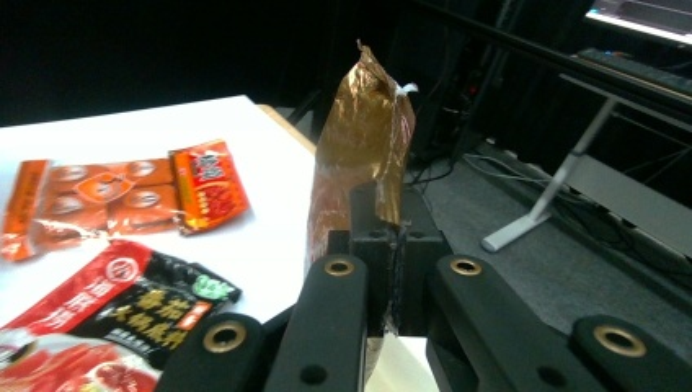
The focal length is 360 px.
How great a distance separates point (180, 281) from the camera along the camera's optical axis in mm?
364

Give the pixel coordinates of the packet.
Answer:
(359,167)

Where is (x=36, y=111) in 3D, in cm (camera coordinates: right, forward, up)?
(-90.5, 103.3, 24.5)

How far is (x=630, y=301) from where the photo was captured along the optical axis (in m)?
1.406

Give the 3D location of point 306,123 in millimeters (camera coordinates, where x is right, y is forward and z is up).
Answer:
(-205, 1854, 376)

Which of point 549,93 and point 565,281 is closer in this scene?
point 565,281

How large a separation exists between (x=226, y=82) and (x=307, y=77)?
16.69 inches

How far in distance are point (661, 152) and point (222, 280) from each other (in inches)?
71.49

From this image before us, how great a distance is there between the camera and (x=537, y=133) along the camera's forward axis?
1978mm

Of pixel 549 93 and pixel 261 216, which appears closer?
pixel 261 216

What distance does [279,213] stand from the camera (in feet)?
1.636

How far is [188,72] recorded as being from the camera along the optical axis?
128.9 centimetres

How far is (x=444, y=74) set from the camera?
57.99 inches

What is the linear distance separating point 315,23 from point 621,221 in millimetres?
1809

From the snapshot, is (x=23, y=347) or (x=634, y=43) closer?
(x=23, y=347)

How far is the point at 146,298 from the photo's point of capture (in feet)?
1.146

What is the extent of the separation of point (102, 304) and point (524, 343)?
1.269 ft

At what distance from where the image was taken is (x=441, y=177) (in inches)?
73.01
